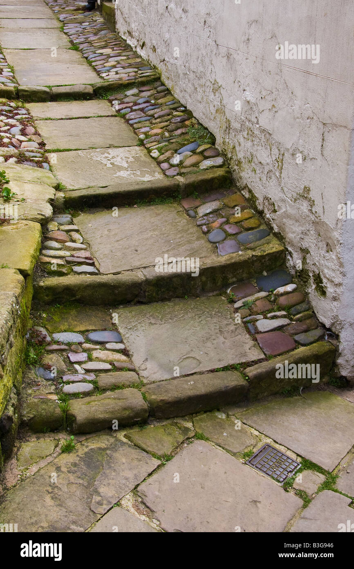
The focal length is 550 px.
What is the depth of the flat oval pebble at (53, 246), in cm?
386.5
